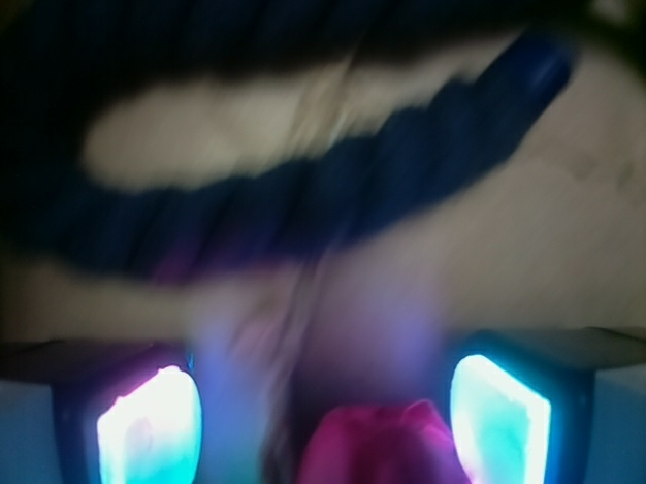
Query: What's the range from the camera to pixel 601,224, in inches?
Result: It's 3.0 inches away.
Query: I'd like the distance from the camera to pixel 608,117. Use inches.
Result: Looks like 2.9 inches.
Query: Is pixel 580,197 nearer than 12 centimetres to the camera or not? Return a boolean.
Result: True
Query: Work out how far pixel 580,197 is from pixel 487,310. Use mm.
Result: Looks like 33 millimetres.
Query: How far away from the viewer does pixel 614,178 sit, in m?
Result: Its depth is about 0.076 metres.
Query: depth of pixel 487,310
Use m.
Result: That's 0.077 metres.
